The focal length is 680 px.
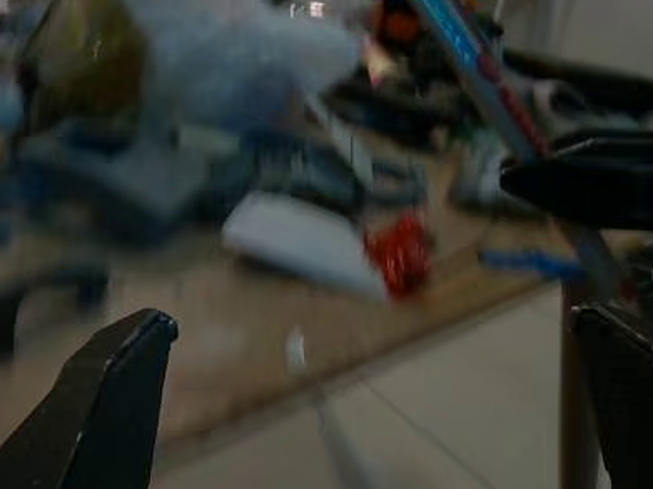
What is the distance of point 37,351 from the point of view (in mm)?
258

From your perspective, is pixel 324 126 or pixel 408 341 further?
pixel 324 126

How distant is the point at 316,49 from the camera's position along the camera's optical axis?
0.433 metres

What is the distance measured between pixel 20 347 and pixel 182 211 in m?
0.109

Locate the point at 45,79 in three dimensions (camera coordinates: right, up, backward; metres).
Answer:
(-0.161, 0.095, -0.391)

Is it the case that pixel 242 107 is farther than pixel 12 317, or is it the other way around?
pixel 242 107

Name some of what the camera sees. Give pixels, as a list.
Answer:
- crumpled clear bag [202, 10]
- stick [443, 10]

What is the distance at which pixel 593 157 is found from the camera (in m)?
0.216

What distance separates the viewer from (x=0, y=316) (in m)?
0.264

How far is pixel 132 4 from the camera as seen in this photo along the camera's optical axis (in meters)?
0.380

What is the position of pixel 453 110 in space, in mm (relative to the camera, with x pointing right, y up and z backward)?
(96, 102, -519)

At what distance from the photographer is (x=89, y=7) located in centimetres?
37.6

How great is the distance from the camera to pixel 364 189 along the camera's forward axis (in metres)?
0.406

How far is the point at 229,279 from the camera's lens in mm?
318

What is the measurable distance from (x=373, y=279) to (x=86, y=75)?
196 millimetres

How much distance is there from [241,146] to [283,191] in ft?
0.156

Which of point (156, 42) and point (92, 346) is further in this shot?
point (156, 42)
